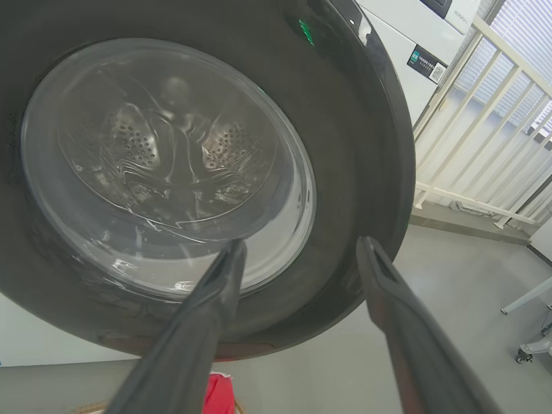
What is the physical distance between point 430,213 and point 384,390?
3.959 feet

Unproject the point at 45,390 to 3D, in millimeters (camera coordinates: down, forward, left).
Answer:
(308, 484, 388)

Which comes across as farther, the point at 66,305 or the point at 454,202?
the point at 454,202

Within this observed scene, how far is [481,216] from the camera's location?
1840mm

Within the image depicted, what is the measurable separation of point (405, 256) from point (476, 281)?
1.337 feet

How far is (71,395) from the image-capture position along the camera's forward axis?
490mm

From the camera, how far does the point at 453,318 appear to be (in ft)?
3.386

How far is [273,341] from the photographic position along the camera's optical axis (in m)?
0.360

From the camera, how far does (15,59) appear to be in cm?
21.6

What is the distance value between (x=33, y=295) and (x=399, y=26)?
526 millimetres

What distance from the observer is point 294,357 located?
0.673 meters

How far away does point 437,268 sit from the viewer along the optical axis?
4.185 ft

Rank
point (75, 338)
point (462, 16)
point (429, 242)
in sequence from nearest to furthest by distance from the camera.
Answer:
point (462, 16) < point (75, 338) < point (429, 242)

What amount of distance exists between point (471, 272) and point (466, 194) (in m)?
0.598

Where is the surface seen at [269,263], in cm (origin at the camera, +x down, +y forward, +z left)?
(6.9, 34.1, 0.7)

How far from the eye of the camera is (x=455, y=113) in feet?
4.343

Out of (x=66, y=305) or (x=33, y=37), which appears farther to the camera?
(x=66, y=305)

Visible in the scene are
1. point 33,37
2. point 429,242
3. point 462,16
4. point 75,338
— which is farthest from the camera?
point 429,242

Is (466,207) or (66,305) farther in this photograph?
(466,207)

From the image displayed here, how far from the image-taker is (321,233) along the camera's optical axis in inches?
11.44

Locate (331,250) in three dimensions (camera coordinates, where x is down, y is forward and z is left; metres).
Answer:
(0.046, 0.292, -0.059)

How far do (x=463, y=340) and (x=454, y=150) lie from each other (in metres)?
0.997

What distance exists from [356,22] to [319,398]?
27.61 inches
